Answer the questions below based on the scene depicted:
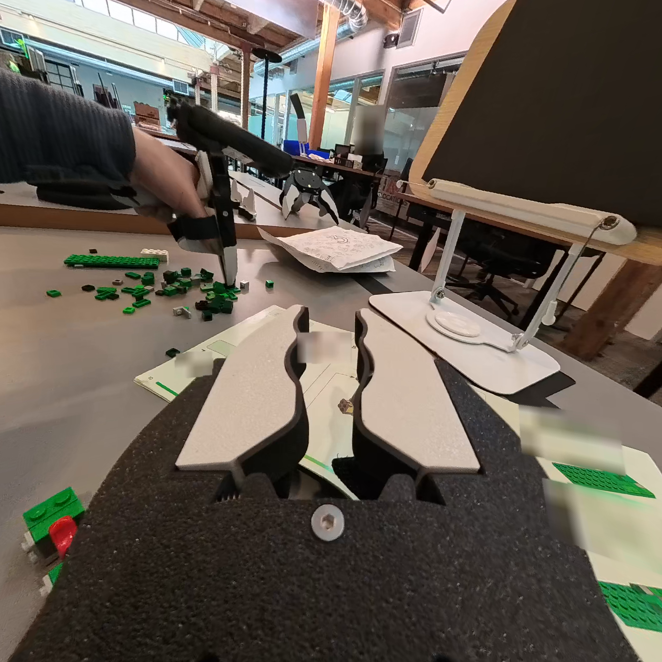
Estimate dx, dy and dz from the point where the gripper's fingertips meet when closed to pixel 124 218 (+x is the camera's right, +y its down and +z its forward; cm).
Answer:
(-34.5, -17.8, 32.0)

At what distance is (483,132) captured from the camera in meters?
0.324

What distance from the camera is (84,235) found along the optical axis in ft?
1.407

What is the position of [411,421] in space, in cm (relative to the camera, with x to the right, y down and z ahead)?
(2.1, 2.4, 7.3)

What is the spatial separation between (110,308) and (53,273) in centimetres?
10.8

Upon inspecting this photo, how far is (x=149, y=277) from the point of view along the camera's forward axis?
0.336m

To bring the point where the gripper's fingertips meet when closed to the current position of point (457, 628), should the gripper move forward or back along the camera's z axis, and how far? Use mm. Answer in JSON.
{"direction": "back", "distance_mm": 105}

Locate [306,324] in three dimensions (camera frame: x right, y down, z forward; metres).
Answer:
(-0.011, -0.003, 0.121)

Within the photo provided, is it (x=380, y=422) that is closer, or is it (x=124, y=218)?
(x=380, y=422)

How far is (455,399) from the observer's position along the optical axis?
7.9 cm

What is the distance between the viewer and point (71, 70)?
156.74 inches

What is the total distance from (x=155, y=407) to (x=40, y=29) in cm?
821.2

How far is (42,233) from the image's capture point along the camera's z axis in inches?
16.04

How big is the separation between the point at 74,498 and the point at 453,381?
0.171 m

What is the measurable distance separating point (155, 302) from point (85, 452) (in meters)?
0.186

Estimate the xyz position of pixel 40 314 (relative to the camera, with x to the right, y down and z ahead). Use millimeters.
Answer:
(-267, -15, 255)

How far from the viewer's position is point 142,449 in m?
0.065

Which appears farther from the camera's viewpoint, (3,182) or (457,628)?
(3,182)

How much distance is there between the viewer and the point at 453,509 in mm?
55

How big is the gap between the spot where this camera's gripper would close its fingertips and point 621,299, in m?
2.405

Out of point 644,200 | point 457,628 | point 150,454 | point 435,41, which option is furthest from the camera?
point 435,41

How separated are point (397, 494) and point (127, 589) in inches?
1.85

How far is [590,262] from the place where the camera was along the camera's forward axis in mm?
2835

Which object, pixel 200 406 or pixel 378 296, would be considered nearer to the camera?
pixel 200 406

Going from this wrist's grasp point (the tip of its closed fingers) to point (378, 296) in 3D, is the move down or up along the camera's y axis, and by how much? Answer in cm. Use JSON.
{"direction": "up", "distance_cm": 4.5}

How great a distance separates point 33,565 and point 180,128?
347 mm

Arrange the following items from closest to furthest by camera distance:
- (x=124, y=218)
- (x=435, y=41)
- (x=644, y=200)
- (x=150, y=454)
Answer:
1. (x=150, y=454)
2. (x=644, y=200)
3. (x=124, y=218)
4. (x=435, y=41)
